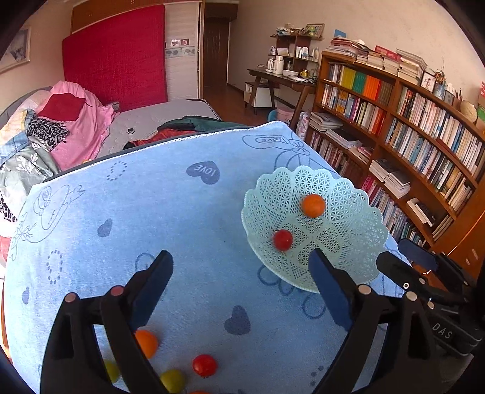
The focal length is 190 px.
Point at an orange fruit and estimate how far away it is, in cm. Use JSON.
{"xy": [313, 205], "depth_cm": 27.4}
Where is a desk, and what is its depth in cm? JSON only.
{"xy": [282, 82], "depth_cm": 158.9}
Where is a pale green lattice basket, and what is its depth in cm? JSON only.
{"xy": [349, 230], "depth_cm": 26.5}
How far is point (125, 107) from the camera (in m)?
2.22
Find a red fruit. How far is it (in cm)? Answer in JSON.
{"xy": [282, 239], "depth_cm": 23.7}
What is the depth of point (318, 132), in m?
1.63
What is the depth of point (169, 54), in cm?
220.5
